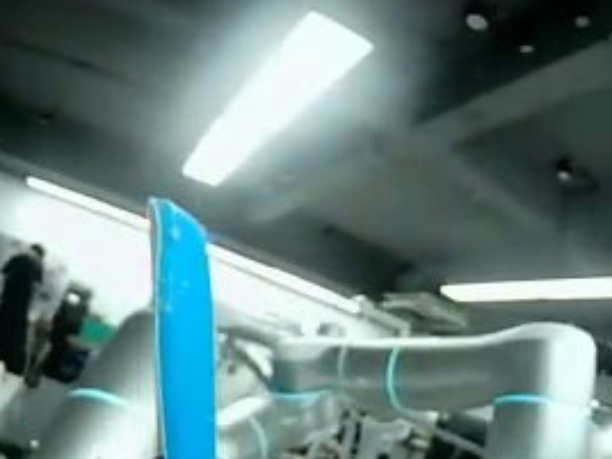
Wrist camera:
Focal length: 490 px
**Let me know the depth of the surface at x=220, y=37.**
~9.0 feet.

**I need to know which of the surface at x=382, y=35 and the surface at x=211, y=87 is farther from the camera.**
The surface at x=211, y=87.

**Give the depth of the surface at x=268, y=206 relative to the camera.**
~14.1 feet.

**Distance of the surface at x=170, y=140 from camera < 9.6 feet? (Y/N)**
N.

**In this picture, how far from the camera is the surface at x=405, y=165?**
~11.4 feet.

